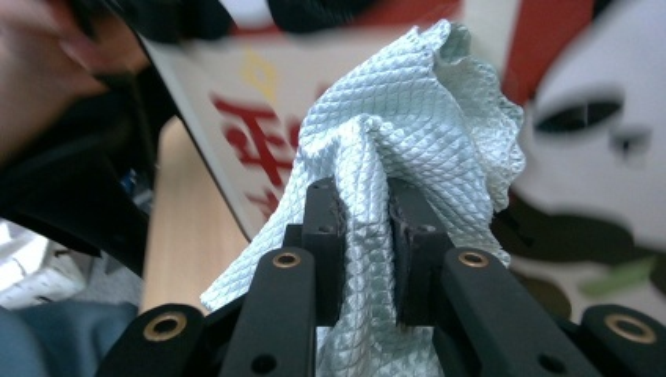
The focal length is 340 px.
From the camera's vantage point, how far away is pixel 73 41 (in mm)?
195

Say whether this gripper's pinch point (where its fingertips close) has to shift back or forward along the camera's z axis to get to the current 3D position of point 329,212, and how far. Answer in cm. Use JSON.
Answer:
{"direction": "back", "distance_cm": 3.2}

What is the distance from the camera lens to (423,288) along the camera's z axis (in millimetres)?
76

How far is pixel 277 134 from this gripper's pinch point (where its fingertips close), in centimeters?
5.8

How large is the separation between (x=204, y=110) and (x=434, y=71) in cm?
13.1

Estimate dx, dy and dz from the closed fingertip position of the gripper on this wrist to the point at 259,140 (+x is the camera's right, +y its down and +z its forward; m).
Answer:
(-0.043, -0.029, 0.049)

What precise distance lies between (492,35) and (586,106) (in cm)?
2.7

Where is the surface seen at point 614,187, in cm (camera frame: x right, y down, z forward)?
(7.2, 0.0, 8.6)

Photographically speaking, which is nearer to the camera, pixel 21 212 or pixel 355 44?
pixel 355 44

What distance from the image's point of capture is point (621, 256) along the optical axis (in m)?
0.097

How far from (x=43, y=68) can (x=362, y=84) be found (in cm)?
25.7

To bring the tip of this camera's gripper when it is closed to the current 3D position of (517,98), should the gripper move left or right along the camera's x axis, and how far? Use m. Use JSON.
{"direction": "right", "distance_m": 0.036}

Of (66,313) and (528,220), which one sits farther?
(66,313)

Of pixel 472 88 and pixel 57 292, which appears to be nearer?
pixel 472 88

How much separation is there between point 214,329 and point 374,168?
51 millimetres

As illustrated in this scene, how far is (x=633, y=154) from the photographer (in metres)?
0.079

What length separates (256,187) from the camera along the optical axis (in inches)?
7.50

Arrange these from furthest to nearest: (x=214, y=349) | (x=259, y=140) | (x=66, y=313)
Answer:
(x=66, y=313)
(x=259, y=140)
(x=214, y=349)

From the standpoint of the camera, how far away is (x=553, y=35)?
0.073m

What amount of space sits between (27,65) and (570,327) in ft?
1.035

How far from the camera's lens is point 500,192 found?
0.082 m

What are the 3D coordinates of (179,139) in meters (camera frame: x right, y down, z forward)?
(-0.181, -0.059, 0.405)

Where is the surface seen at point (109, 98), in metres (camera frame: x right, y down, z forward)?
(-0.202, -0.082, 0.307)

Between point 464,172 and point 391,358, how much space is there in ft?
0.160

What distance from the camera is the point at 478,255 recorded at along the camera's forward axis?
0.071 metres

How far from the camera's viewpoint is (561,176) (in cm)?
9.1

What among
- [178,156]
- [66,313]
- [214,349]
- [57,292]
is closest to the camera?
[214,349]
